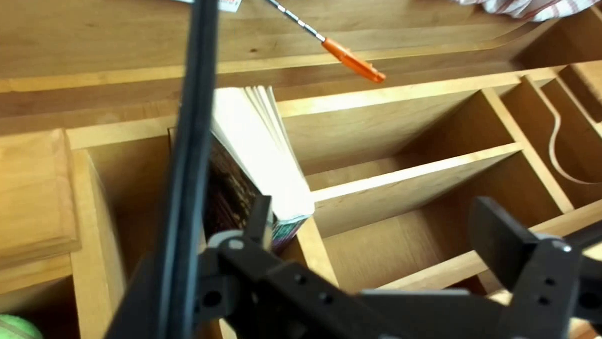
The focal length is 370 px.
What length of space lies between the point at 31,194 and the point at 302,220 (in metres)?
0.16

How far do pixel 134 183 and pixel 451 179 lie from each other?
315mm

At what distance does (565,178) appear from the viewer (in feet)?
1.39

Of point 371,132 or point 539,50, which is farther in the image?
point 539,50

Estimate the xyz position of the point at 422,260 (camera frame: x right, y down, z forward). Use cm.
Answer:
(14.9, 11.1, 45.0)

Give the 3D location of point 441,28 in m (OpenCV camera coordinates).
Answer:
(0.212, -0.214, 0.556)

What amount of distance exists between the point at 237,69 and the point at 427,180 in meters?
0.26

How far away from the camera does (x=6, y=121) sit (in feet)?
1.28

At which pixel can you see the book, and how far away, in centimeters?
(265, 151), 24.0 centimeters

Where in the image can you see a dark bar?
(191,136)

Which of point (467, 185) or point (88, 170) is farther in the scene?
point (467, 185)

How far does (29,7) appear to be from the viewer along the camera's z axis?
0.32 metres

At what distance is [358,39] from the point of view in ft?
1.67

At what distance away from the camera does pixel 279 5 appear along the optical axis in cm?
38.0

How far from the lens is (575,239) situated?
1.088ft

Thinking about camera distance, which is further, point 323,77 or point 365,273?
point 323,77

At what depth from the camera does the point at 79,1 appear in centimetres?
32.8

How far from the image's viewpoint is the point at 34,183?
219 mm

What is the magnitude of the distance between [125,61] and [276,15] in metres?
0.18
